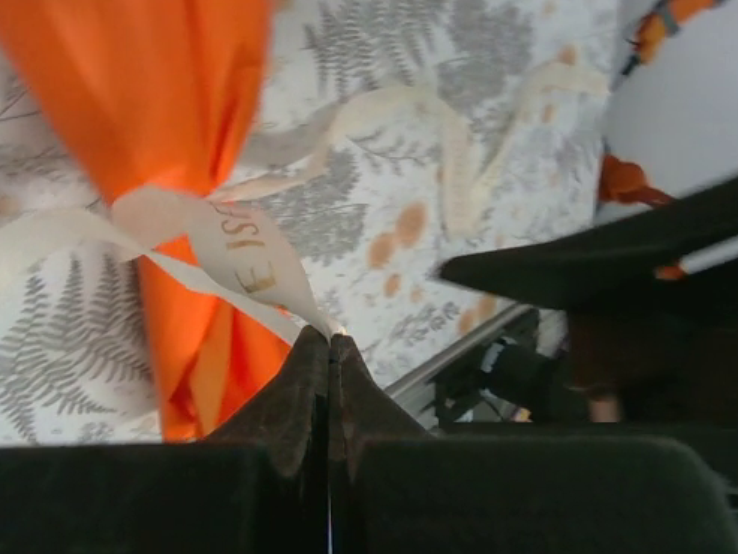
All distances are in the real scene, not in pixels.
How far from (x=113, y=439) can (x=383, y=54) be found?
32.0cm

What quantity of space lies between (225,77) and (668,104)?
0.68 meters

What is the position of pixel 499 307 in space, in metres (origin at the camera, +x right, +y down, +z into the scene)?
(0.145, 0.034, 0.671)

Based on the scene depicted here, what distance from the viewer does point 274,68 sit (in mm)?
359

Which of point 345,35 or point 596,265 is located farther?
point 345,35

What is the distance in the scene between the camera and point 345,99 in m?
0.41

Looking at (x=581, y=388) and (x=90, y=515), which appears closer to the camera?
(x=90, y=515)

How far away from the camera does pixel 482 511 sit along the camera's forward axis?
0.03m

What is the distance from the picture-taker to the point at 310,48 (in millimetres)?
377

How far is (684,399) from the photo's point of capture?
0.747 ft

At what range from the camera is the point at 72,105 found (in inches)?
8.49

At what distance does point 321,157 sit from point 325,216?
43mm

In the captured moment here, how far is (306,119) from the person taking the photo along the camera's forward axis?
389 mm

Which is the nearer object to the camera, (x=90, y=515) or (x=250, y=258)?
(x=90, y=515)

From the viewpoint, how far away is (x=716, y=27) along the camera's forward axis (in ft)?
2.30

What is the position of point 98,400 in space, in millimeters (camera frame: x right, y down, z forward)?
(-157, 72, 329)

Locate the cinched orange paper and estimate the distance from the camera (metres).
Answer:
[122,42], 0.215 metres

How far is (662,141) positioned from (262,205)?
0.61 metres
